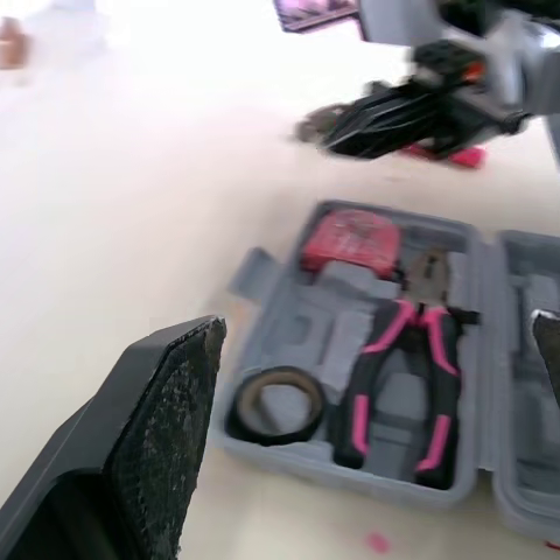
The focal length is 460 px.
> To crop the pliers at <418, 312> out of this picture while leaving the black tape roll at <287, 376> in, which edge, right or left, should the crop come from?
Right
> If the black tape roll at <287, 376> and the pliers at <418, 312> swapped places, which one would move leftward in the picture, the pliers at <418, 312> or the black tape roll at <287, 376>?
The pliers
